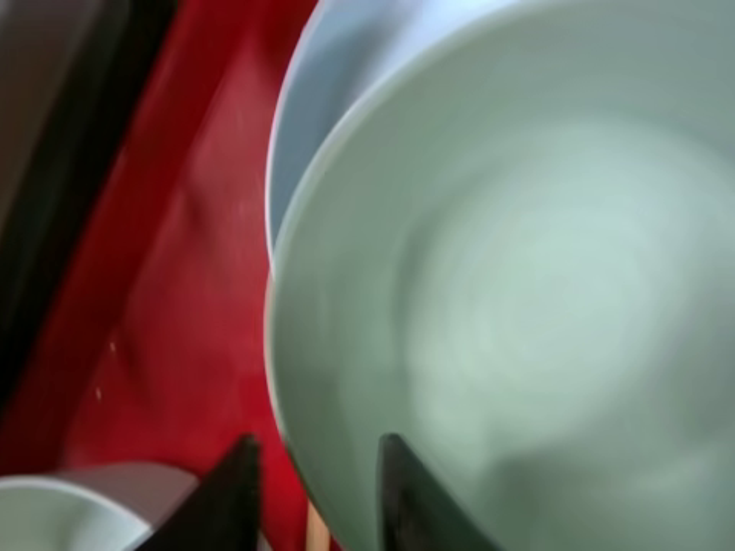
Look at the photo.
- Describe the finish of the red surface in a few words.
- Glossy, with small bright highlights
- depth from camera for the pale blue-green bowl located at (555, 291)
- approximately 12.6 cm
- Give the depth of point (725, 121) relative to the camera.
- approximately 11.7 cm
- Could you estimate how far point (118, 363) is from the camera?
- approximately 15.6 cm
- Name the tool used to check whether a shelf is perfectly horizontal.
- A spirit level
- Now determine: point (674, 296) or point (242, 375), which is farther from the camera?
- point (242, 375)
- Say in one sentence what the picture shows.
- A blurry close-up shows a large pale green bowl overlapping a pale bluish dish on a red surface, with a smaller white cup-like container at the lower left and dark gripper tips at the bottom.
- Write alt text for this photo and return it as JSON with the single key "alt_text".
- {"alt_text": "Blurry close-up of a large pale green bowl on a red surface, with dark gripper tips at the bottom edge."}
